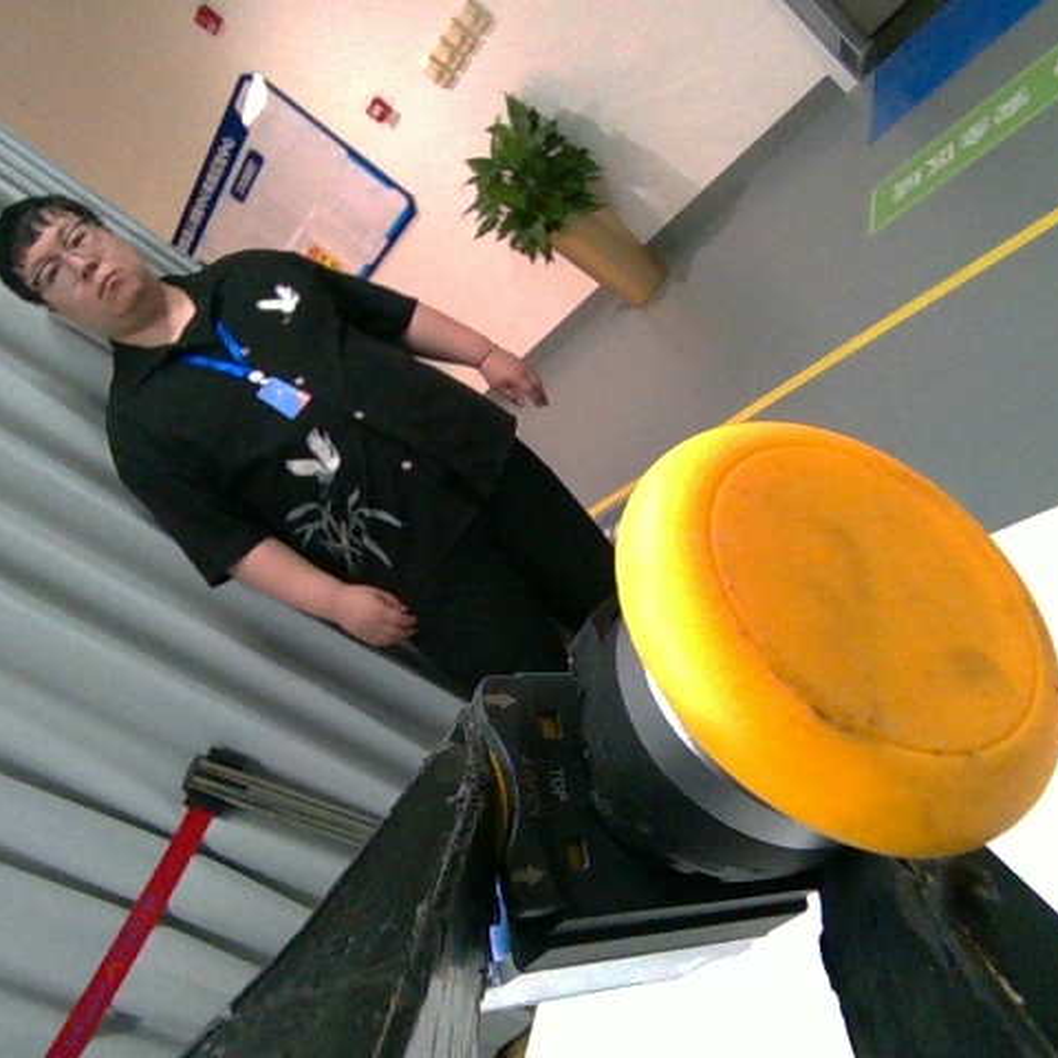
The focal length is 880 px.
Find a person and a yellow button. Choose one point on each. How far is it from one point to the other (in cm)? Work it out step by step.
Person: at (298, 463), depth ~ 126.4 cm
Yellow button: at (836, 640), depth ~ 6.7 cm
Gap across the image ~ 41.8 cm
Depth gap = 126.4 - 6.7 = 119.7 cm
Distance = sqrt(gap across the image**2 + depth gap**2) = sqrt(41.8**2 + 119.7**2) = 126.8 cm
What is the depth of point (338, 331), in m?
1.318
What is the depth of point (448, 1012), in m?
0.072
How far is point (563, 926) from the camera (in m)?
0.082
